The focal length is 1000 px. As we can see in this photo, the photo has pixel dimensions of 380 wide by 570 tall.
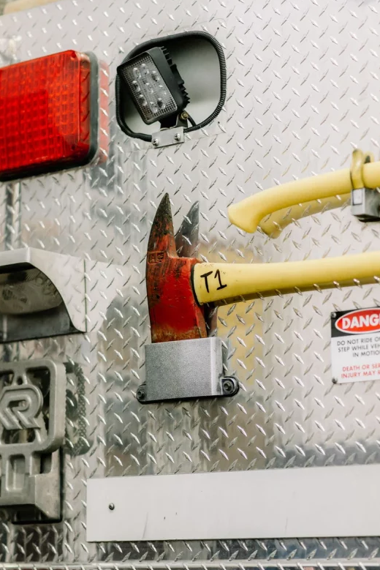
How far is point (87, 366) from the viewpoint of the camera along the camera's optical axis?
2714 millimetres

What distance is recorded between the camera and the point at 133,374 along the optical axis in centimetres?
264

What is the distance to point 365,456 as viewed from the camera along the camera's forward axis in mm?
2292

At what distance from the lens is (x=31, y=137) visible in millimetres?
2871

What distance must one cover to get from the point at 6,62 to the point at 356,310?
1.39m

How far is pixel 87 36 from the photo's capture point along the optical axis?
9.60 ft

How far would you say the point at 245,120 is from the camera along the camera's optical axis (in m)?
2.61

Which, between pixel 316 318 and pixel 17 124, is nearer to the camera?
pixel 316 318

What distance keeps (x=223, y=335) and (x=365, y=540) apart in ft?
1.98

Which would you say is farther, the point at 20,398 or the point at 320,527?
the point at 20,398

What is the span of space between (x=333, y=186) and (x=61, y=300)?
0.82 meters

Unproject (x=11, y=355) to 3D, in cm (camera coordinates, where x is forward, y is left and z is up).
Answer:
(285, 51, -20)

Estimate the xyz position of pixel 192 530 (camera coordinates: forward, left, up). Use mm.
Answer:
(2463, -6, -600)

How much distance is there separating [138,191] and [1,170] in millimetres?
451

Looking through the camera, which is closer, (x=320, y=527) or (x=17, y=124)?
(x=320, y=527)

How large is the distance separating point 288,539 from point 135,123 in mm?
1224

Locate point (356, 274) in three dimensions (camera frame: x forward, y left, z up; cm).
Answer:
(231, -38, 3)

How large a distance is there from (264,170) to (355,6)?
1.51 feet

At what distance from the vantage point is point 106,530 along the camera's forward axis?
259 centimetres

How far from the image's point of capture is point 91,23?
293cm

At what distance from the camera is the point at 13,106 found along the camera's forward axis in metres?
2.91
